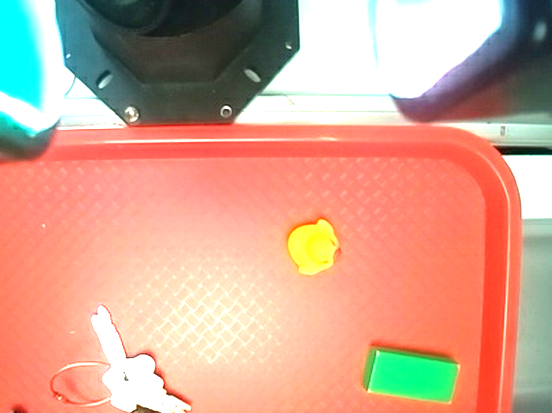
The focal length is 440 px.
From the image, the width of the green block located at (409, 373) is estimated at 3.0 cm.
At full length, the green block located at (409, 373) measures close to 6.1 cm.
